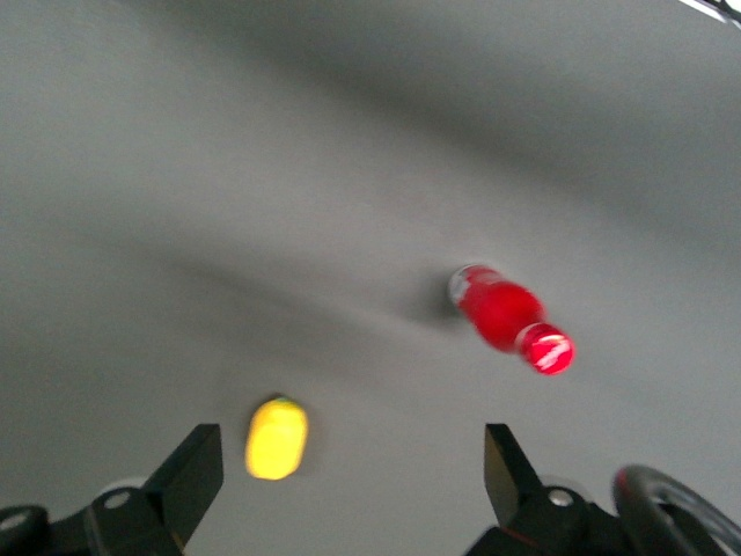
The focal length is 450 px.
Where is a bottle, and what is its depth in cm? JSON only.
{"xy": [507, 315], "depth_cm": 29.9}
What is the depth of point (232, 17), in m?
0.385
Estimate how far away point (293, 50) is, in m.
0.393
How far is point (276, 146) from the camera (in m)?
0.405
